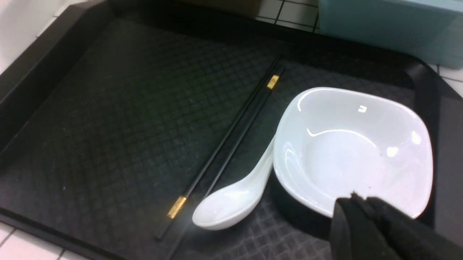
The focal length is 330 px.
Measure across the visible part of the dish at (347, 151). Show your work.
True span ≈ 13.3 cm
Edges: (273, 152), (432, 152)
Span in pixels = 432 - 273 = 159 px
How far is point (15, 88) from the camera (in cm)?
32.4
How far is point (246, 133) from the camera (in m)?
0.328
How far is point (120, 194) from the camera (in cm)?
29.5
